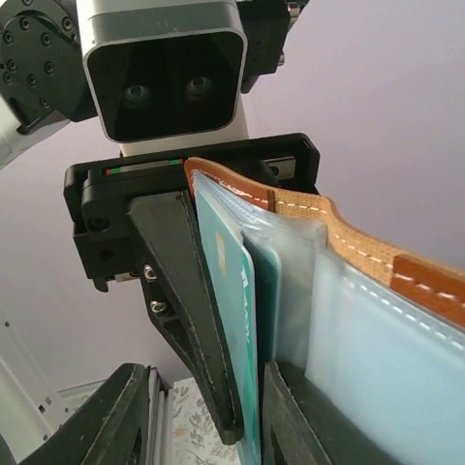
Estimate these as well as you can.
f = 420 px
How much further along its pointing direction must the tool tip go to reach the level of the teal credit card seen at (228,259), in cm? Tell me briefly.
2.4 centimetres ahead.
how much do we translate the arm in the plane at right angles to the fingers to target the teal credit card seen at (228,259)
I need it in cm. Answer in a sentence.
Move the gripper 0.4 centimetres right and 2.0 centimetres up.
